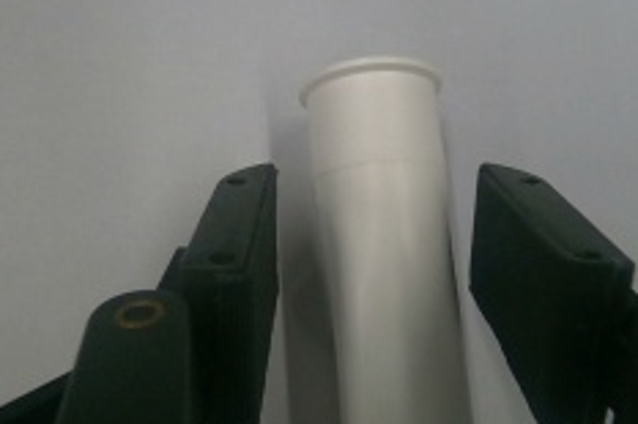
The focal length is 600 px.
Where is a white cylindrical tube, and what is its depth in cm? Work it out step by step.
Position in the image: (371, 99)
Opposite edges: (329, 289), (452, 277)
Apparent size = sqrt((452 - 329)^2 + (289 - 277)^2) = 124 px
Real size: about 2.0 cm
Distance from the camera = focal length * real size / apparent size = 600 * 2.0 / 124 = 9.7 cm
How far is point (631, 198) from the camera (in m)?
0.127
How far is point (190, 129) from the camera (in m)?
0.123
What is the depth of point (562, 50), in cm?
13.7
